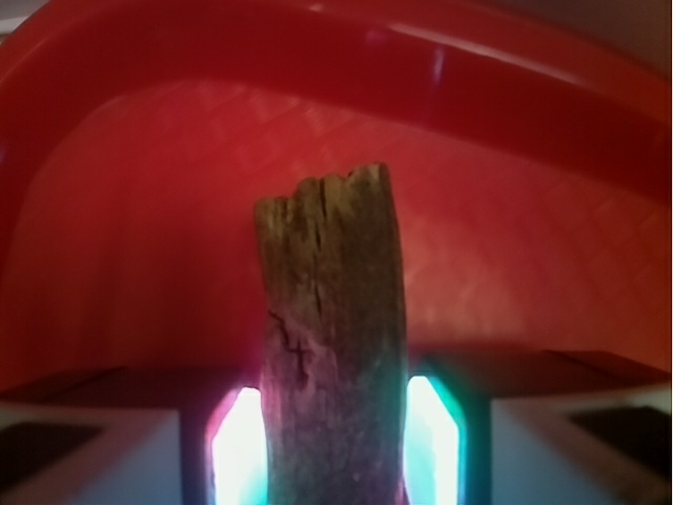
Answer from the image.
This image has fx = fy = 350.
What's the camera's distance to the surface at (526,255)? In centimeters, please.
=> Roughly 7.6 centimeters.
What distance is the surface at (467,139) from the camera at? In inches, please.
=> The depth is 3.0 inches.
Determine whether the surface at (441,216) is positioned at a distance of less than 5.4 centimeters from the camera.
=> No
